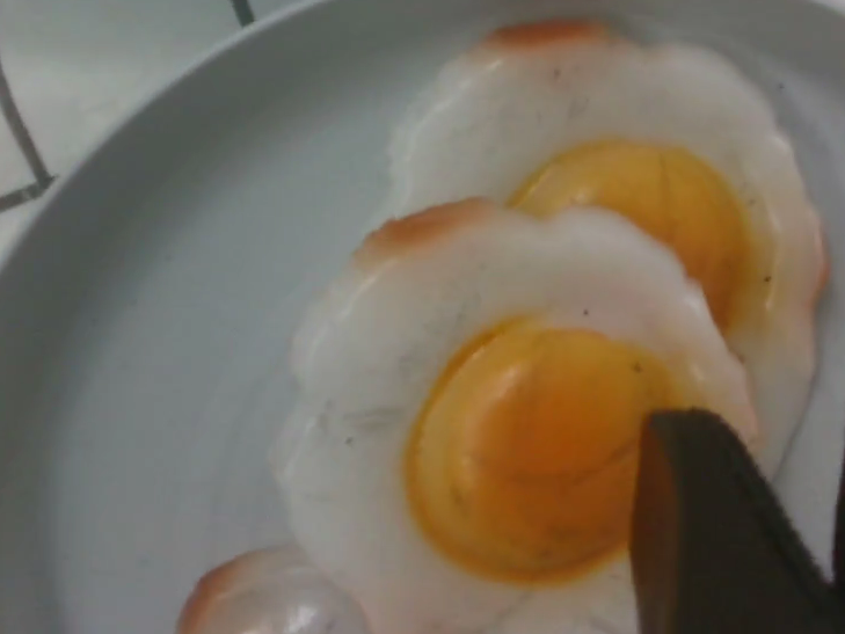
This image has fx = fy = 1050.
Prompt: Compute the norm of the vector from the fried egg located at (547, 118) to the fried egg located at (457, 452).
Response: 2.1 inches.

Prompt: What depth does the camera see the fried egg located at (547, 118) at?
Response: 6.3 inches.

